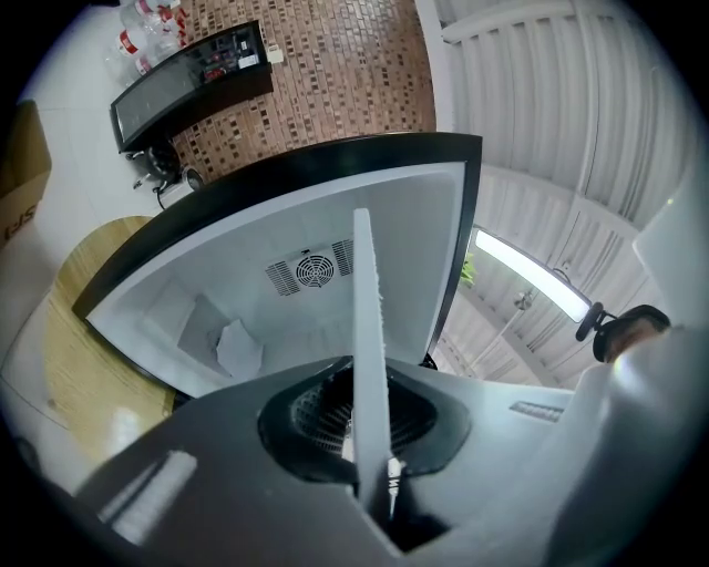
How wide must the gripper open to fit around the round fan grille at (314, 272) (cm)? Reply in plain English.
Around 7.5 centimeters, I'd say.
Give me the range from the camera to the round fan grille at (314, 272). Report lengths in cm. Reply in plain English.
Its depth is about 33.2 centimeters.
